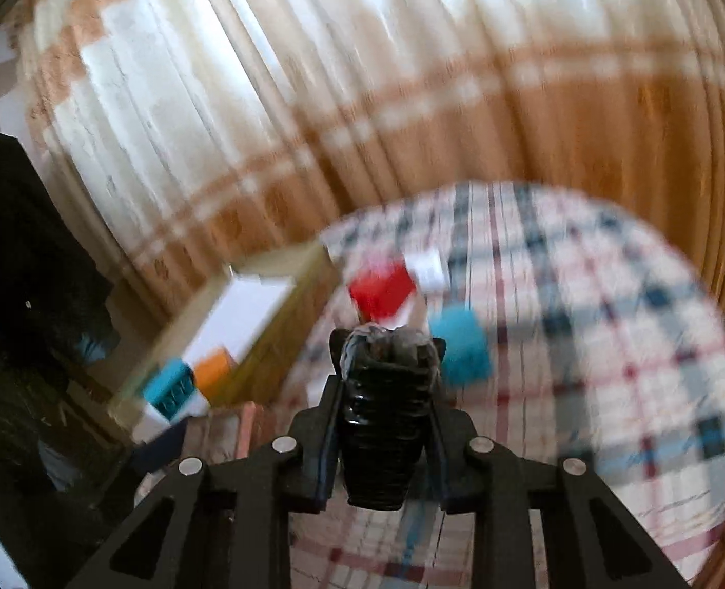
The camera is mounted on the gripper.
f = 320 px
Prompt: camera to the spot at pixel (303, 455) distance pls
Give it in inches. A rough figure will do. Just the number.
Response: 3

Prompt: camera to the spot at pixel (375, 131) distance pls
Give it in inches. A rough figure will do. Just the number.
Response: 18

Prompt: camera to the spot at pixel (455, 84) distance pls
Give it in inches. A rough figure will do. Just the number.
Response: 14

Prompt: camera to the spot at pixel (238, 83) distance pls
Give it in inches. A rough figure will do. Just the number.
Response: 20

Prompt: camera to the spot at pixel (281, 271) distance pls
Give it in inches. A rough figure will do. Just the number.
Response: 17

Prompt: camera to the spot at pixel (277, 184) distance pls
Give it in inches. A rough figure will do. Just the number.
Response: 25

